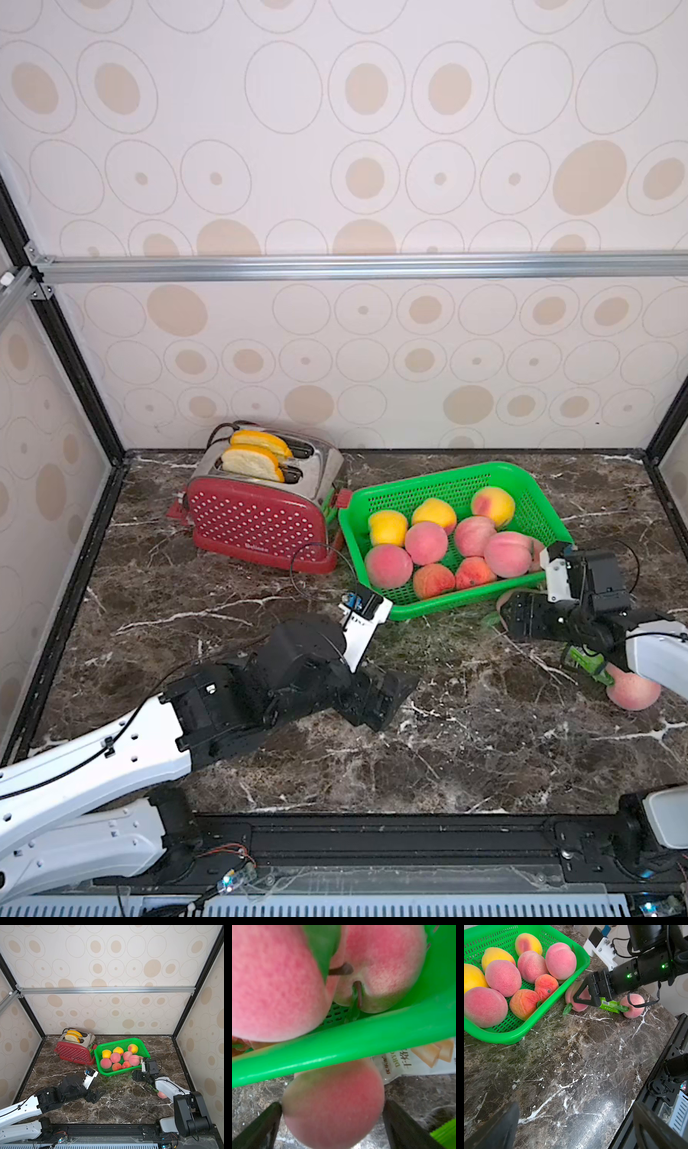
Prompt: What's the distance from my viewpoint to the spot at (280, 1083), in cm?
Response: ~16.2 cm

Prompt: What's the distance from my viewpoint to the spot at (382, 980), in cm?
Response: ~8.8 cm

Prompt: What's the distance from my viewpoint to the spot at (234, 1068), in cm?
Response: ~6.0 cm

